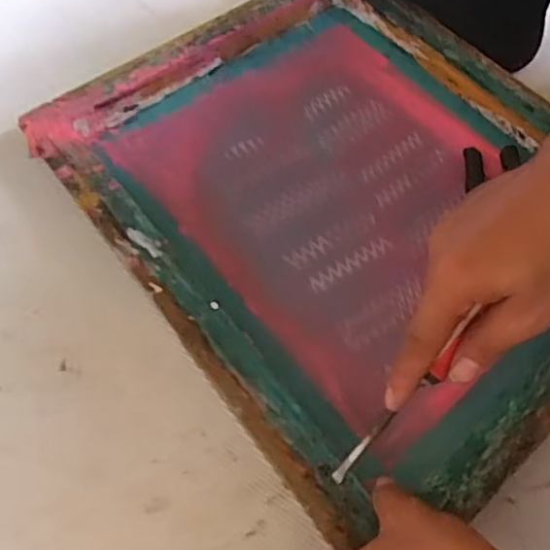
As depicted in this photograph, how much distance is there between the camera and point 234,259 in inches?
20.13

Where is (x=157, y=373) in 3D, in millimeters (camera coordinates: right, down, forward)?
(-78, 64, 484)

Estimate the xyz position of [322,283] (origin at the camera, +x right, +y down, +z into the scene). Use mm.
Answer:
(38, 4, 499)

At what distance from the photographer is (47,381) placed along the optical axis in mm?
488

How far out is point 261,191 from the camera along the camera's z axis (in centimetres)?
53.6

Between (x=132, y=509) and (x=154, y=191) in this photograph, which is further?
(x=154, y=191)

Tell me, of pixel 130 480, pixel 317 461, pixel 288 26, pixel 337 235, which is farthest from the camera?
pixel 288 26

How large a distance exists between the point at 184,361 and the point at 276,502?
115 millimetres

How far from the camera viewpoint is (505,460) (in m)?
0.392

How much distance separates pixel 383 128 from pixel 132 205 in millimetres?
222

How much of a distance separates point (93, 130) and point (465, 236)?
1.224 ft

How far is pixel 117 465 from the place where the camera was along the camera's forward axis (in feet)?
1.514

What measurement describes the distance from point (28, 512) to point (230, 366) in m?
0.146

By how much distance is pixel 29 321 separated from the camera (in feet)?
1.670

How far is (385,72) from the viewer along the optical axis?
1.897 ft

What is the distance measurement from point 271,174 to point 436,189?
14.1 centimetres

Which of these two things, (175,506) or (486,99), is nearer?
(175,506)

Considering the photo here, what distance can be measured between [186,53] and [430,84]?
0.227 metres

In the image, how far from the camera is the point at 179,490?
0.447 meters

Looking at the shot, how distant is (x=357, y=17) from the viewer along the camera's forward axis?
61.8 centimetres

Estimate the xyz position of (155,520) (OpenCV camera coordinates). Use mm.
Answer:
(-68, 145, 441)

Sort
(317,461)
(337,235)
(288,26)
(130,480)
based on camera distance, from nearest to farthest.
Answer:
1. (317,461)
2. (130,480)
3. (337,235)
4. (288,26)

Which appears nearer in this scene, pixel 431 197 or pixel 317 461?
pixel 317 461
